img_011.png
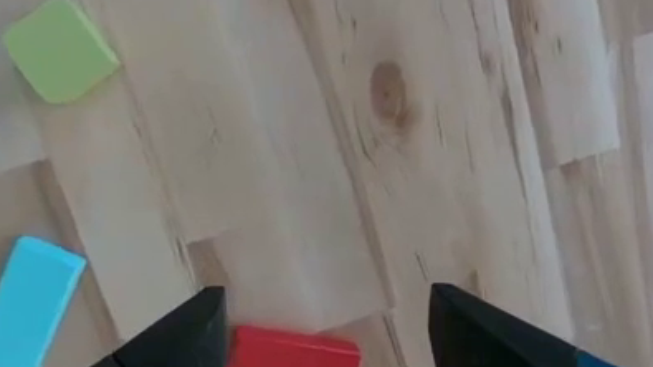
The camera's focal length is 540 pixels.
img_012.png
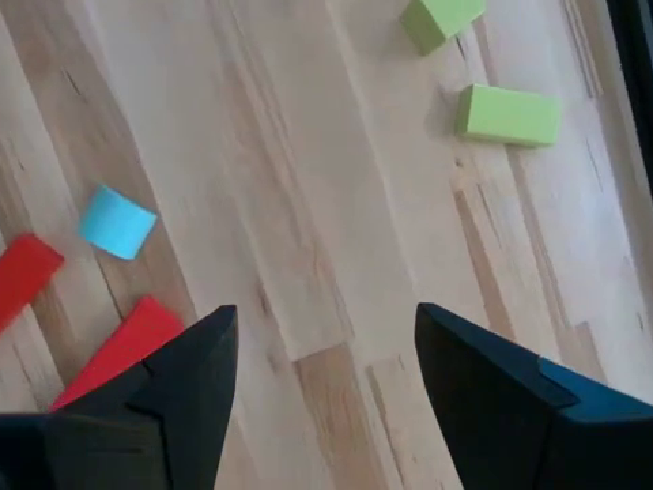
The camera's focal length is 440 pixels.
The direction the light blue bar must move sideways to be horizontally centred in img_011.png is right.
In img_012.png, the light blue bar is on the left.
